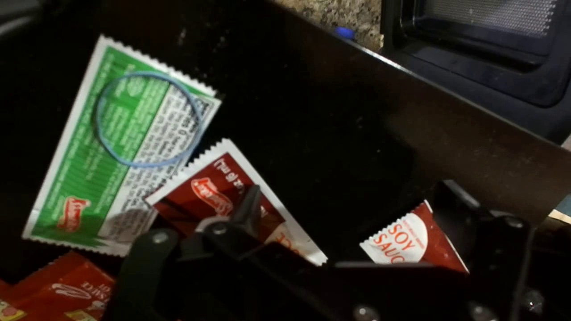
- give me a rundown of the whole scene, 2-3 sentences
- Several condiment sachets lie on a dark surface: a green-and-white one with a blue rubber band on it, a dark red and white one, a red one marked soy sauce, and more red packaging at the lower left. Black gripper parts cover much of the bottom edge. A speckled surface and a black appliance-like object with a perforated panel are visible at the top right.
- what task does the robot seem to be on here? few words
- Picking up condiment packets
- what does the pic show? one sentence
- A black gripper reaches over a dark surface scattered with condiment sachets, including a soy sauce one and a green-and-white one with a blue rubber band.
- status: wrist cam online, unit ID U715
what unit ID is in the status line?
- The unit ID is U715.
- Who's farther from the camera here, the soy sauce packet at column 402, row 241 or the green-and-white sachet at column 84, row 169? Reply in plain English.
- the soy sauce packet
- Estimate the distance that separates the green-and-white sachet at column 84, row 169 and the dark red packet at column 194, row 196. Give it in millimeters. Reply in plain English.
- The distance is about 44mm.
